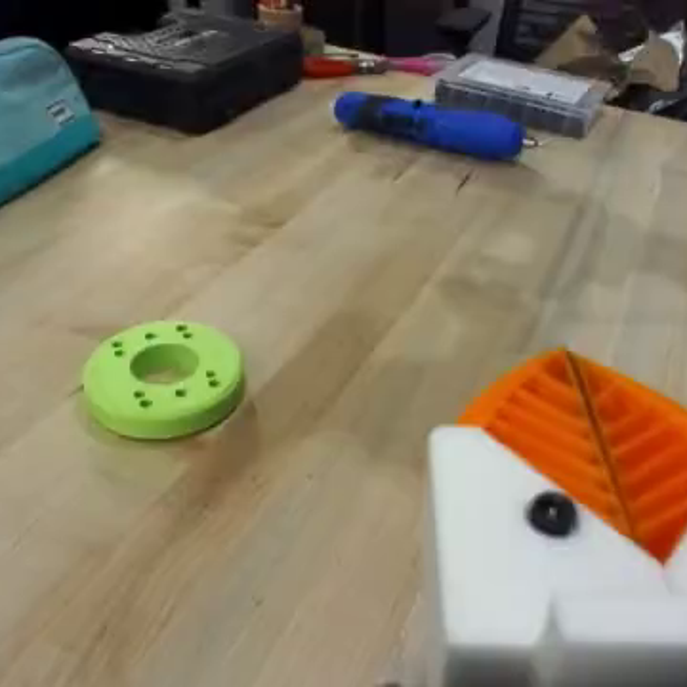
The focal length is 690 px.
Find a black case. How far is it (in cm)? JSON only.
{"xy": [186, 84], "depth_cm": 67.8}
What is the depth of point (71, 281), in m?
0.490
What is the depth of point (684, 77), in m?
1.482
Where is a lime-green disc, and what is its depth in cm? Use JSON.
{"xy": [165, 371], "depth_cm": 41.8}
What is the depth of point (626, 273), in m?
0.567
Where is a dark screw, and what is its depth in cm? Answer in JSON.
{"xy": [550, 508], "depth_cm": 11.3}
